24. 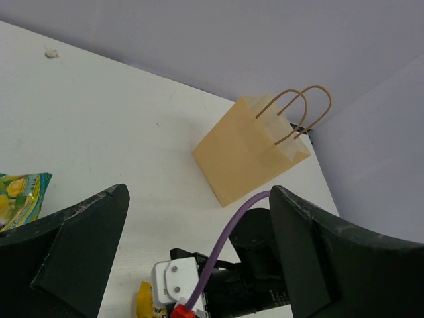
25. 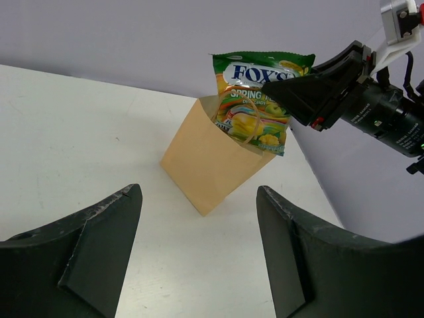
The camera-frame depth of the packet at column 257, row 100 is 0.368 m.
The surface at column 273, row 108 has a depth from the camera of 0.369 m.
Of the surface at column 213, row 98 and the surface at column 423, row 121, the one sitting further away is the surface at column 213, row 98.
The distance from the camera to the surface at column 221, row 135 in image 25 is 0.410 m.
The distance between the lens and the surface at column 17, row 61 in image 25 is 0.541 m.
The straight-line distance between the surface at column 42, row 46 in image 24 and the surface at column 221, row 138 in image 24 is 0.431 m.
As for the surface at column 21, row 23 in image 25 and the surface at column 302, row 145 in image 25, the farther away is the surface at column 302, row 145 in image 25.
